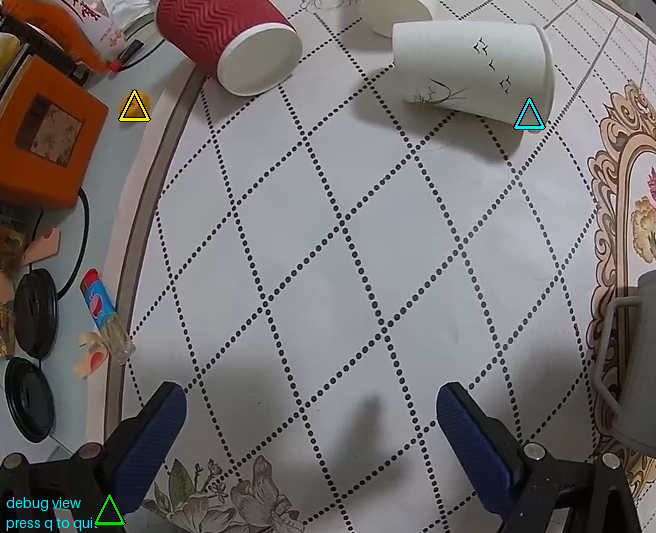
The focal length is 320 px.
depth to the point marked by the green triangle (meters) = 0.039
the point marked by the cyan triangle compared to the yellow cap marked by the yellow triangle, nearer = point marked by the cyan triangle
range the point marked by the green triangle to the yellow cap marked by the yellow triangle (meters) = 0.303
